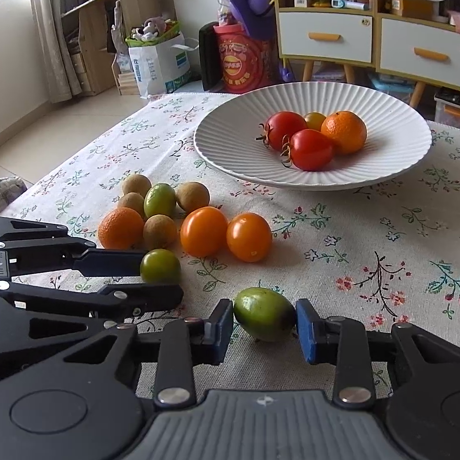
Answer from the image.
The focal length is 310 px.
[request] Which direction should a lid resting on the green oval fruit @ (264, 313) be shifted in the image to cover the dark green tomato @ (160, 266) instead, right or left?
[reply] left
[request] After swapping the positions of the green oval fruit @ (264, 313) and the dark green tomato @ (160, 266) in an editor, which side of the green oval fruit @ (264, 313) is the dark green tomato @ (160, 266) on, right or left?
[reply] right
